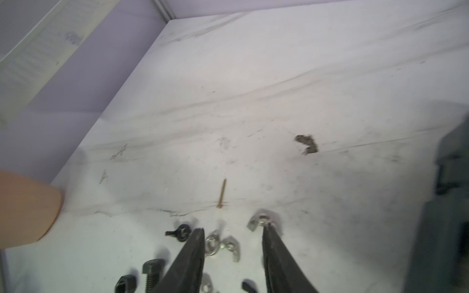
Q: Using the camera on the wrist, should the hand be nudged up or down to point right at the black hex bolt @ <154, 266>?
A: down
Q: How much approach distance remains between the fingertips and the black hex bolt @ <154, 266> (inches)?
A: 2
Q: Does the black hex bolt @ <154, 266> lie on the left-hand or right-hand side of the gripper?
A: left
